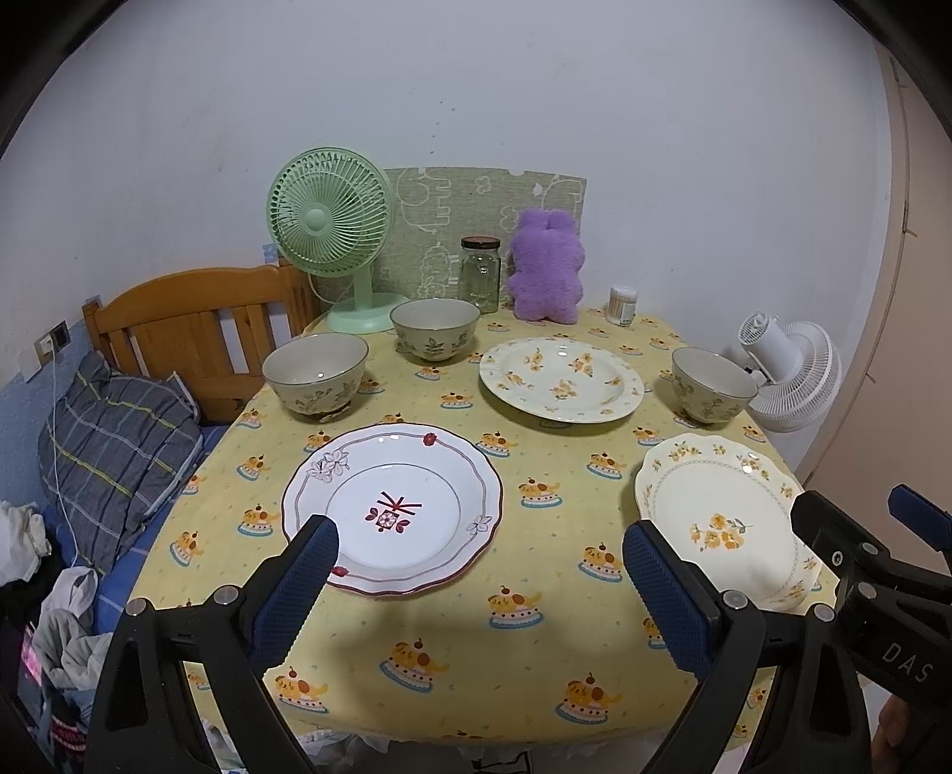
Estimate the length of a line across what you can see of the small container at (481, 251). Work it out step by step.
Physical span ≈ 7.2 cm
Edges: (459, 273), (499, 275)
Span in the image = sqrt((499 - 459)^2 + (275 - 273)^2) = 40 px
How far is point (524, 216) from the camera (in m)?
0.627
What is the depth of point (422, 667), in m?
0.194
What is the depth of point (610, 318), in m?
0.685
